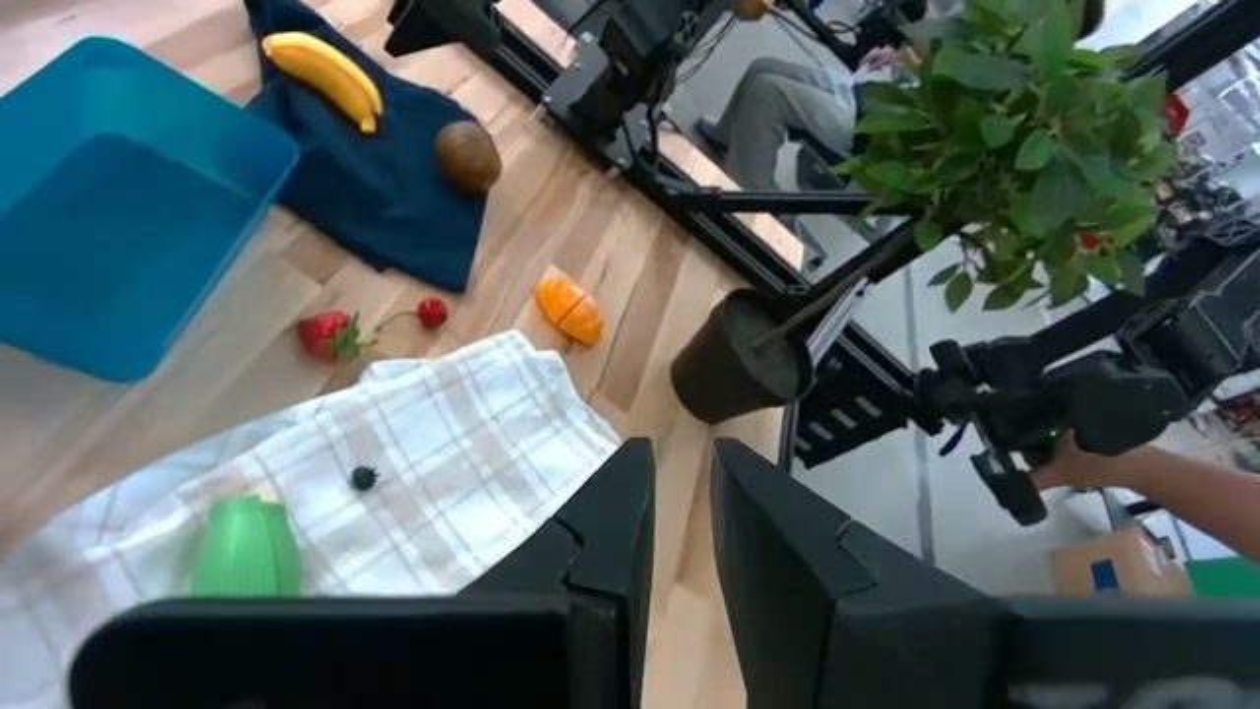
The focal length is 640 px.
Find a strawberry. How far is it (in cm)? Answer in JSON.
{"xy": [329, 327], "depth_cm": 41.9}
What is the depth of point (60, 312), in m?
0.353
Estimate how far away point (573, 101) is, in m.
0.725
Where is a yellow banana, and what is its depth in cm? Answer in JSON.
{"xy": [300, 52], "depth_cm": 49.0}
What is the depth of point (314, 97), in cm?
50.6
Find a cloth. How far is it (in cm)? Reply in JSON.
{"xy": [479, 434], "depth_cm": 45.9}
